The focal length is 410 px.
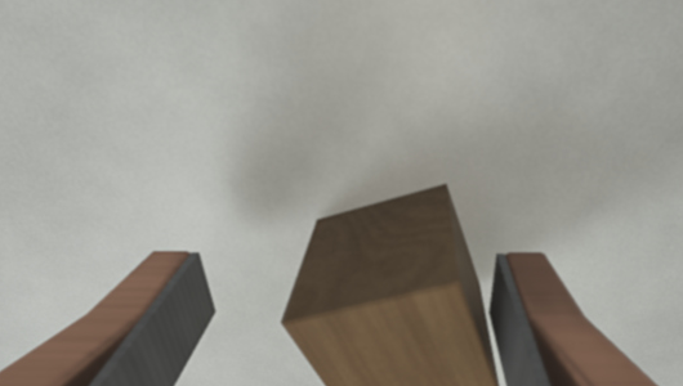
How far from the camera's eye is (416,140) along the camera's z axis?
0.310 ft

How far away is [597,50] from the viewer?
0.254 ft

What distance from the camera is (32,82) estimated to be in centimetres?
10.3

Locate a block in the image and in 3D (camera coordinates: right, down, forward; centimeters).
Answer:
[393,309], at (1.0, 2.1, 7.5)

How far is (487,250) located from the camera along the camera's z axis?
0.11 m

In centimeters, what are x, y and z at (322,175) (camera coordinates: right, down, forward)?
(-0.4, -0.4, 10.4)

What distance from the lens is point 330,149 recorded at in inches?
3.92

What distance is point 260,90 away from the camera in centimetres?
9.5

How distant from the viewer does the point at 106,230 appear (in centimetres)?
12.3

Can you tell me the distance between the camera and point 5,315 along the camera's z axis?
14.9 centimetres
